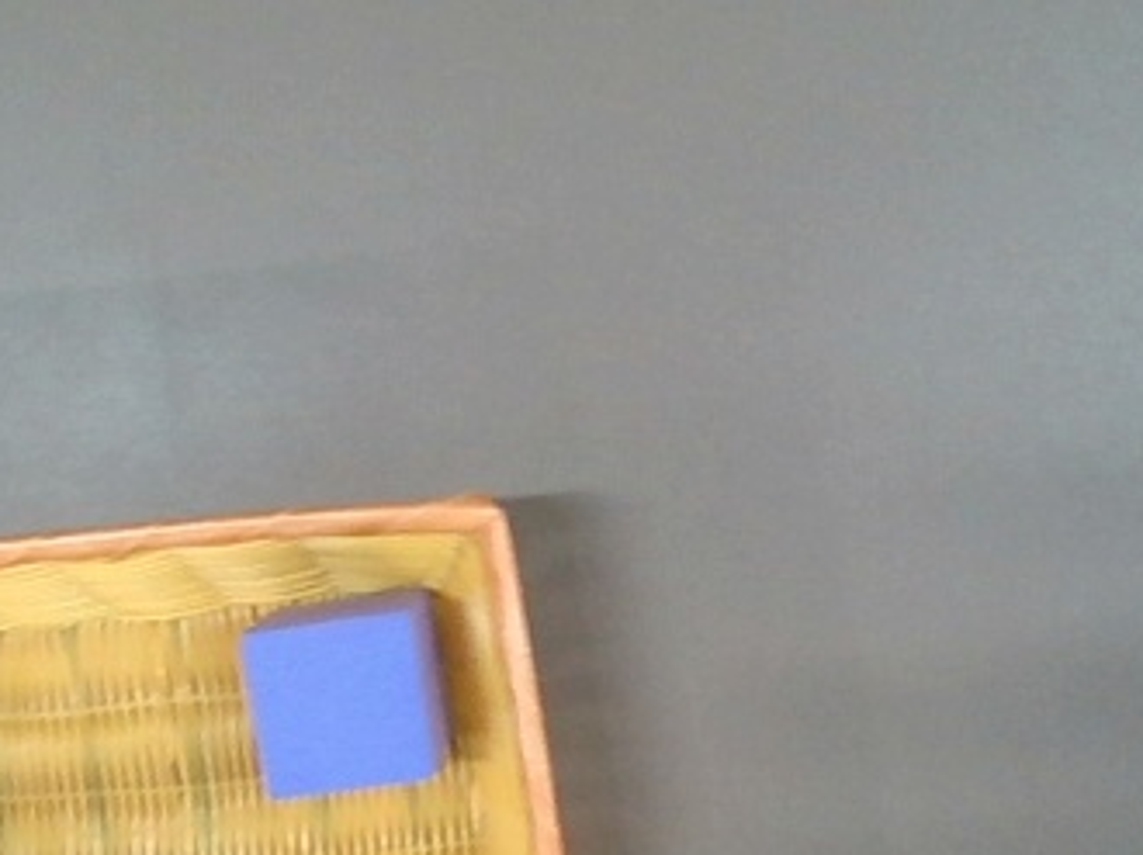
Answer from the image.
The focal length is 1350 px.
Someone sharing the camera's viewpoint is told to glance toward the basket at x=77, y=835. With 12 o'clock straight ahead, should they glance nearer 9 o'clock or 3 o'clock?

9 o'clock.

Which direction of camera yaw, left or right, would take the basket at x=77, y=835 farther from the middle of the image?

Right.

